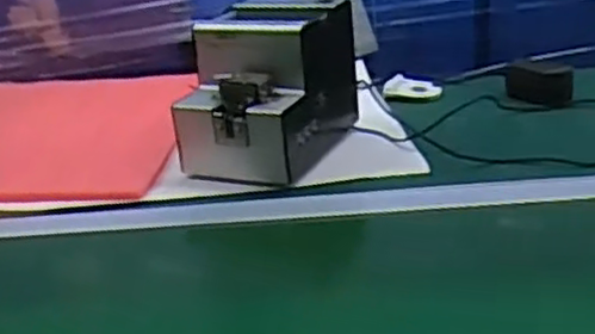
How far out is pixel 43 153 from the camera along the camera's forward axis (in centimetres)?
125.1

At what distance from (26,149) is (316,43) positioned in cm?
59.8

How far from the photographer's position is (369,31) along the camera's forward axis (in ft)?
3.91

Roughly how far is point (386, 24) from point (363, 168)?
41.2cm

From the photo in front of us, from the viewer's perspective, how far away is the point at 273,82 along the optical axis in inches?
32.44

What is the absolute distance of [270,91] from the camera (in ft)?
2.69

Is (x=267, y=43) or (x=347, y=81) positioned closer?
(x=267, y=43)

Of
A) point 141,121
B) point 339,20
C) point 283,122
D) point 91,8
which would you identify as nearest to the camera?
point 283,122

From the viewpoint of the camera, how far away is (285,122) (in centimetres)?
79.5

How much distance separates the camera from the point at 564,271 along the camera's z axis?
1322mm

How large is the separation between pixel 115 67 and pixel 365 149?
509 millimetres

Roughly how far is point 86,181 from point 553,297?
756 millimetres

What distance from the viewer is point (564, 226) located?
1.31m

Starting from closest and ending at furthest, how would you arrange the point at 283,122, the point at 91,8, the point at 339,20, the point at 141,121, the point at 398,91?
1. the point at 283,122
2. the point at 339,20
3. the point at 398,91
4. the point at 91,8
5. the point at 141,121

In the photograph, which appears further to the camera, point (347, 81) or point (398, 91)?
point (398, 91)

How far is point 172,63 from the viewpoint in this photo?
1.24 m

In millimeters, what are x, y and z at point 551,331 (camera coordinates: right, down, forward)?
(405, 261, 1336)

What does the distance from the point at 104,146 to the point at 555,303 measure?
75.1 cm

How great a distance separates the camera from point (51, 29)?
118.6 centimetres

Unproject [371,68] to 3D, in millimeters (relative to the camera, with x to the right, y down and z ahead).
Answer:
(106, -141, 1209)

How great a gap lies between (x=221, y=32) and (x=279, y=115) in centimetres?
10.2

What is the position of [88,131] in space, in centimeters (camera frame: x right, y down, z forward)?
(-32.0, -5.4, 127.9)

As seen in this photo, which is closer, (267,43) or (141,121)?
(267,43)
